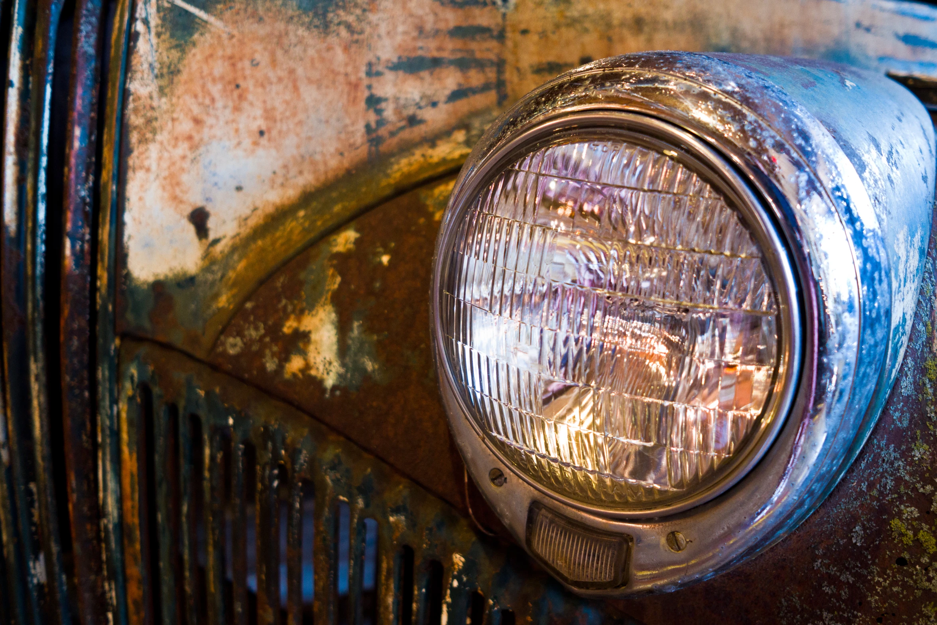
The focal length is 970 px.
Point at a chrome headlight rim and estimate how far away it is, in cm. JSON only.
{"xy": [750, 217], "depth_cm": 40.5}
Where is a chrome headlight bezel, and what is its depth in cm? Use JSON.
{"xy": [825, 262], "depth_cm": 39.9}
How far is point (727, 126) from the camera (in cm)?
41.6
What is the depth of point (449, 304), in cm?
50.1
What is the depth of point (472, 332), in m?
0.488
